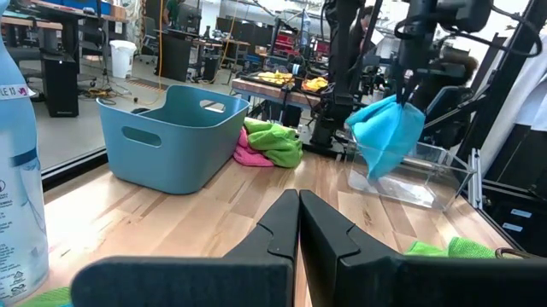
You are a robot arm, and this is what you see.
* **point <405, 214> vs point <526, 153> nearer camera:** point <405, 214>
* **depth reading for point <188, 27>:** 493.4 centimeters
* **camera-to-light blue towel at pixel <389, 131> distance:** 52.7 centimeters
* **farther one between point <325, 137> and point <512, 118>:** point <512, 118>
